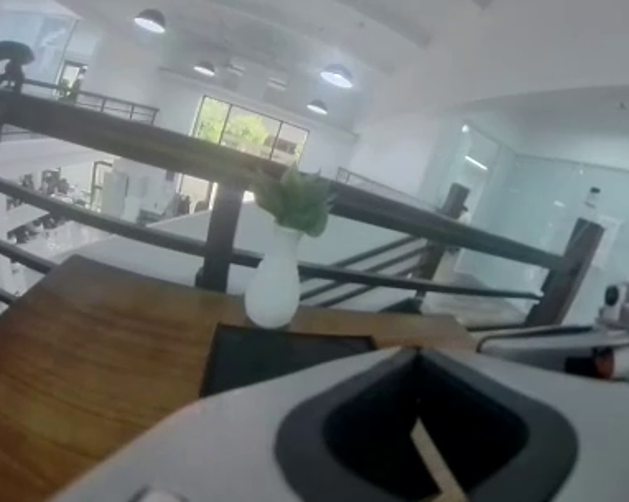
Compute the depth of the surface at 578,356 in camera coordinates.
Roughly 0.09 metres.

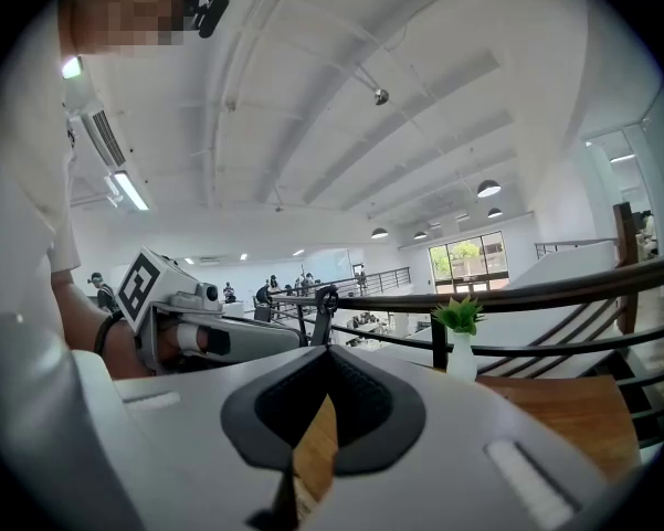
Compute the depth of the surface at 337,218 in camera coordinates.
Roughly 6.00 metres.

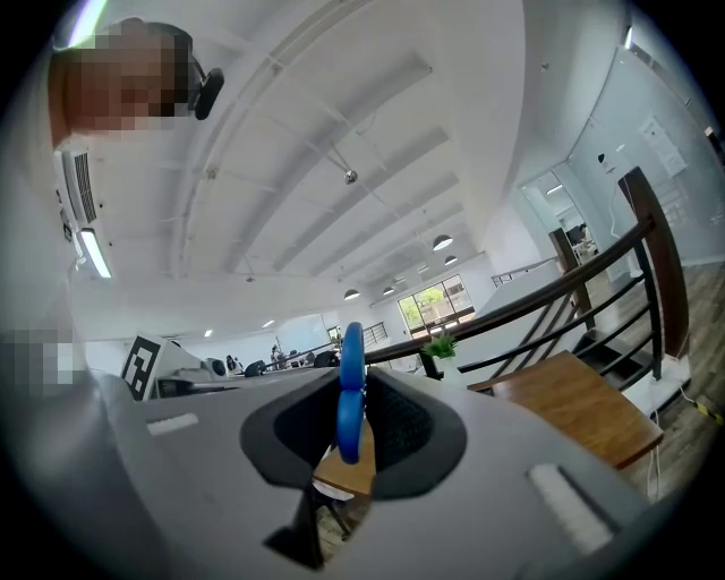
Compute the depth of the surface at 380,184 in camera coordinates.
Roughly 3.26 metres.

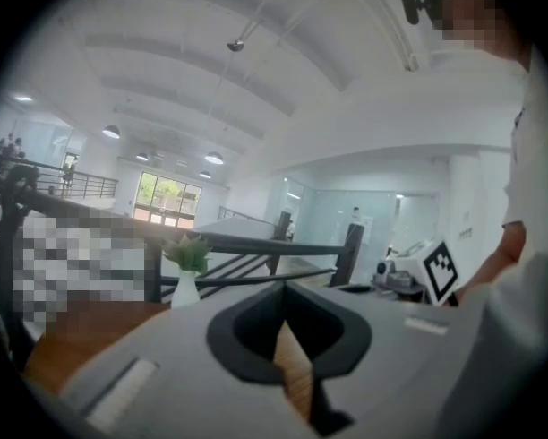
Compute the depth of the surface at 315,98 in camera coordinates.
Roughly 2.29 metres.

